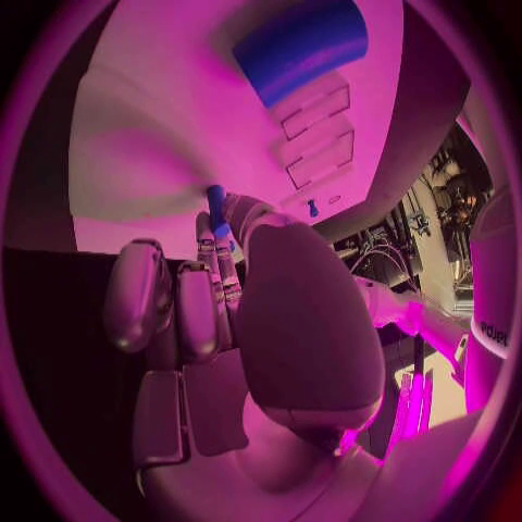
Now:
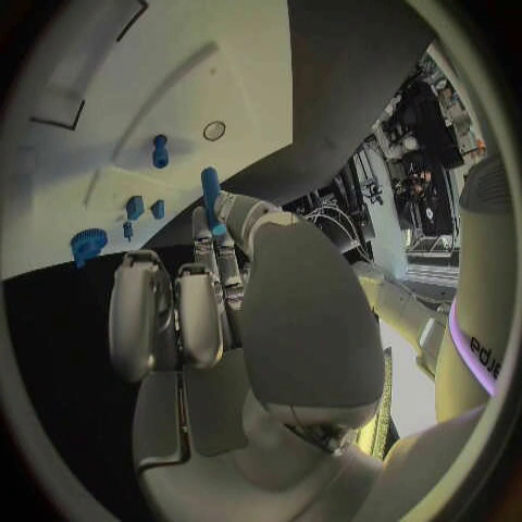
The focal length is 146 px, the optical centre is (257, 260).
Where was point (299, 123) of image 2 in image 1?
[371, 189]
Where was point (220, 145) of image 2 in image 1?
[331, 204]
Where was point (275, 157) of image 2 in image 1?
[352, 208]
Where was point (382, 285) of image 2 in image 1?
[425, 308]
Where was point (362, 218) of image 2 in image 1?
[410, 251]
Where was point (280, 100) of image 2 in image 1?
[366, 182]
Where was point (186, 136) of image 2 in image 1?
[321, 199]
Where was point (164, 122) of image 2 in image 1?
[318, 192]
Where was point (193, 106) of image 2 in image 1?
[332, 187]
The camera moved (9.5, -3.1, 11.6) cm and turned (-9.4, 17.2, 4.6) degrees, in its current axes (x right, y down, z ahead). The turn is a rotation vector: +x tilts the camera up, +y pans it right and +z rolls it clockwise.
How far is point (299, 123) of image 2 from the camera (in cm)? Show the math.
In image 1: (371, 189)
Lens distortion: too large to triangulate
Depth by eye ≈ 16.1 cm
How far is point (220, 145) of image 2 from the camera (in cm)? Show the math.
In image 1: (331, 204)
Lens distortion: too large to triangulate
Depth by eye ≈ 14.2 cm
